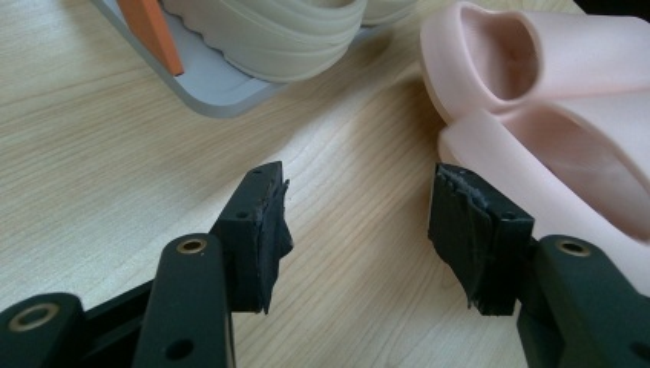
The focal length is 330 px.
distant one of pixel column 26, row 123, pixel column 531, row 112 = pixel column 531, row 112
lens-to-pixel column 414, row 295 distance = 18.9 centimeters
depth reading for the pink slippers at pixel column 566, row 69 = 19.1 centimeters
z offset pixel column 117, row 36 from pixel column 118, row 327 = 12.5 centimeters
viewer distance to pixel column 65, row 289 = 13.4 centimeters
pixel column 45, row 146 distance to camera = 15.3 centimeters
